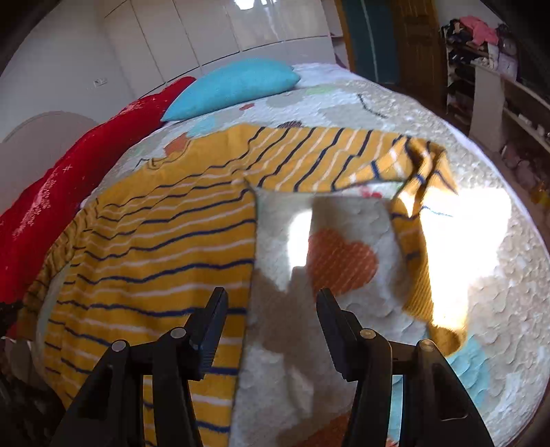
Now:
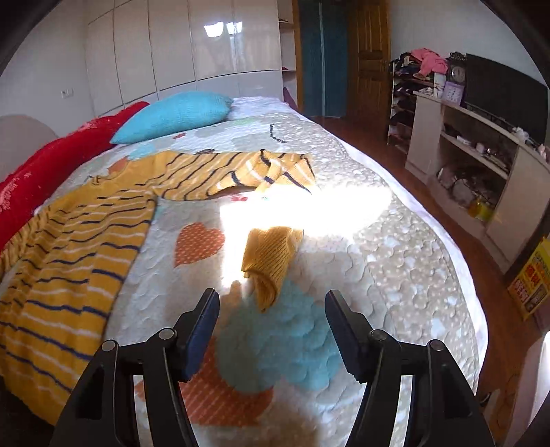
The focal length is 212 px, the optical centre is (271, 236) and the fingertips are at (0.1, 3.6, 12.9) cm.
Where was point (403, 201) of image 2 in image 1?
[519, 209]
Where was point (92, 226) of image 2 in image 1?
[160, 227]
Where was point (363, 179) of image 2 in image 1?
[482, 176]
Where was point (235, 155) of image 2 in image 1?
[340, 133]
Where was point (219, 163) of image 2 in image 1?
[322, 141]
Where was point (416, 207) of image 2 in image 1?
[527, 215]
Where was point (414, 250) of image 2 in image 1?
[535, 272]
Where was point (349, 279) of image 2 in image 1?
[496, 309]
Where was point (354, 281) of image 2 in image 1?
[500, 310]
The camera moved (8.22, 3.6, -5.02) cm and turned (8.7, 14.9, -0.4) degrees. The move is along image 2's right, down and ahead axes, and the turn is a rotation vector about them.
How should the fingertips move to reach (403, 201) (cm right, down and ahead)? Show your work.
Same point in image 1: (519, 209)
Lens distortion: too large to triangulate
Depth by eye ~ 22.9 cm
Right of the camera ~ 16.7 cm
Down from the camera ~ -4.5 cm
From the fingertips = (right, down, depth) - fingertips = (16.7, -4.5, 22.9) - (0.1, 3.6, 12.9) = (16.6, -8.1, 10.0) cm
Between the fingers? no
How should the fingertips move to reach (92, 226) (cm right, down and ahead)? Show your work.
Same point in image 1: (160, 227)
Lens distortion: too large to triangulate
Depth by eye ~ 20.9 cm
Right of the camera ~ -24.3 cm
Down from the camera ~ -1.4 cm
From the fingertips = (right, down, depth) - fingertips = (-24.3, -1.4, 20.9) - (0.1, 3.6, 12.9) = (-24.4, -5.0, 8.0) cm
Between the fingers? no
